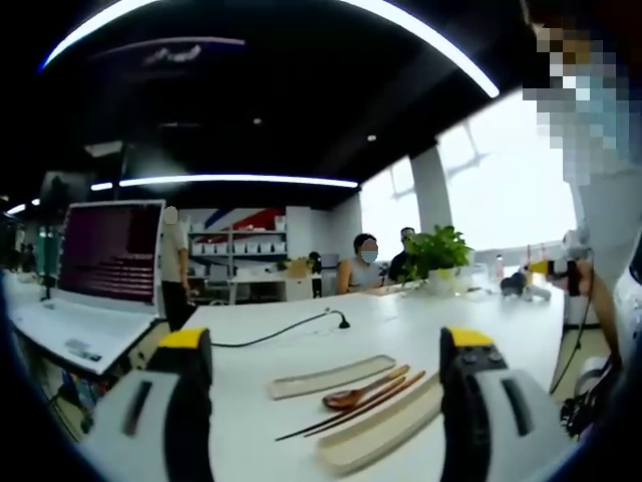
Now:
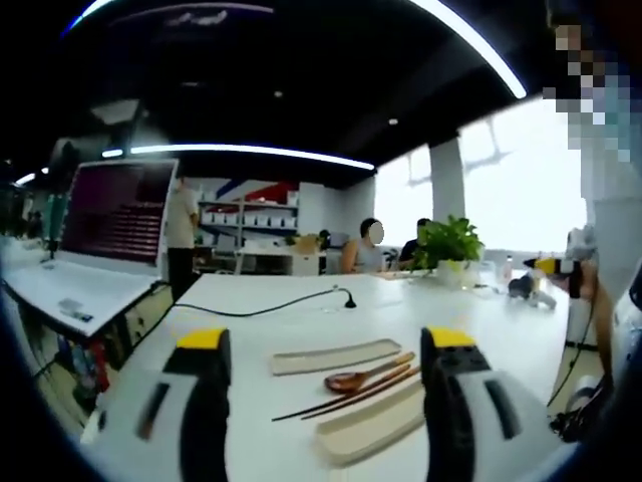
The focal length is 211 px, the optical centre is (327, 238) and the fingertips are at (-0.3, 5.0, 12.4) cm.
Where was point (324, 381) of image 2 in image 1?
[322, 400]
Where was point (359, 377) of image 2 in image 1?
[355, 393]
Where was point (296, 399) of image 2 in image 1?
[296, 419]
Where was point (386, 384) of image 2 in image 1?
[382, 397]
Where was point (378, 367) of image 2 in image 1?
[373, 382]
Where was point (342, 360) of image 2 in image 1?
[339, 380]
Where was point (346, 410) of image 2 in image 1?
[345, 425]
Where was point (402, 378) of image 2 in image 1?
[398, 390]
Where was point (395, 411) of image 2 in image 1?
[392, 421]
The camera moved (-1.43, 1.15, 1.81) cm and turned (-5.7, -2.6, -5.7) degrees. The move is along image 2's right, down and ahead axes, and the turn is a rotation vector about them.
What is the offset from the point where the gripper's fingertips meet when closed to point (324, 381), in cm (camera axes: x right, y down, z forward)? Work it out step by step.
Match in image 1: (322, 400)
Lens distortion: too large to triangulate
Depth by eye ≈ 23.5 cm
Right of the camera ≈ -0.4 cm
Down from the camera ≈ 19.1 cm
Offset = (right, down, depth) - fingertips = (-0.4, 19.1, 23.5) - (-0.3, 5.0, 12.4) = (-0.1, 14.1, 11.1) cm
Would the fingertips close on that exact spot? no
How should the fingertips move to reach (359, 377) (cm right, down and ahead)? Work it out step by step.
Match in image 1: (355, 393)
Lens distortion: too large to triangulate
Depth by eye ≈ 25.2 cm
Right of the camera ≈ 4.7 cm
Down from the camera ≈ 19.9 cm
Offset = (right, down, depth) - fingertips = (4.7, 19.9, 25.2) - (-0.3, 5.0, 12.4) = (5.0, 14.9, 12.8) cm
Would the fingertips close on that exact spot? no
